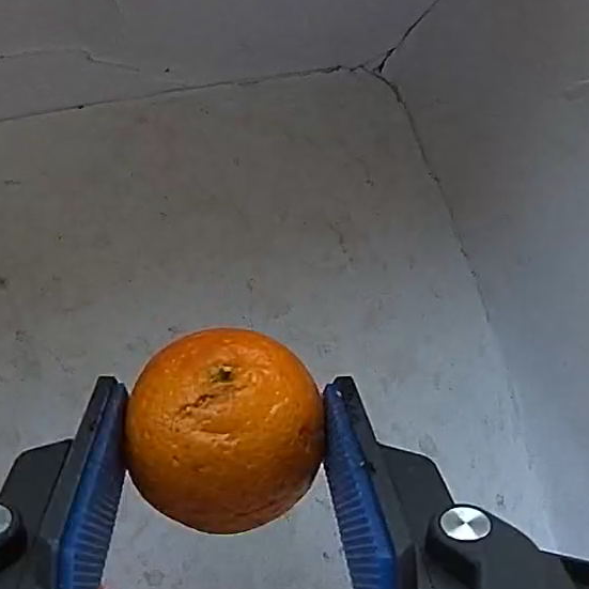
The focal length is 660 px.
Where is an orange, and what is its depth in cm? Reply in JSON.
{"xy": [227, 417], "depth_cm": 10.3}
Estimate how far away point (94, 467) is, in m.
0.093
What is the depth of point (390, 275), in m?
0.213
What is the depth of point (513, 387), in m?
0.209
